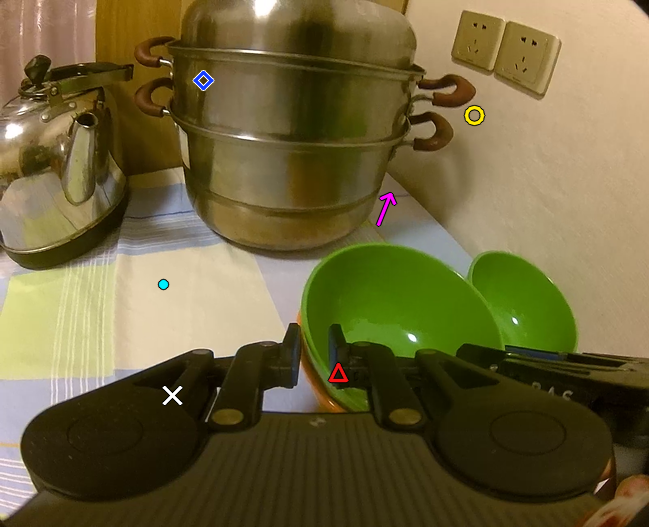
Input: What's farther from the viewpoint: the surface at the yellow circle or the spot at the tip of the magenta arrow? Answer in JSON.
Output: {"value": "spot at the tip of the magenta arrow"}
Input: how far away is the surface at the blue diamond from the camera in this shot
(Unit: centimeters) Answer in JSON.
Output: {"value_cm": 22.3}
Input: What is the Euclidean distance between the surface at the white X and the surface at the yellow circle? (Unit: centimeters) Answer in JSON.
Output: {"value_cm": 47.1}
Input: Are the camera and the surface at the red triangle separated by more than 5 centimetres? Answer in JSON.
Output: {"value": true}
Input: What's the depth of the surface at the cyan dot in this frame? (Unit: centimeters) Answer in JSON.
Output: {"value_cm": 29.5}
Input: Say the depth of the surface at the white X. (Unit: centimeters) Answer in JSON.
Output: {"value_cm": 6.3}
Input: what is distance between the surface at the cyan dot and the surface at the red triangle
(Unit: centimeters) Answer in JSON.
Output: {"value_cm": 26.2}
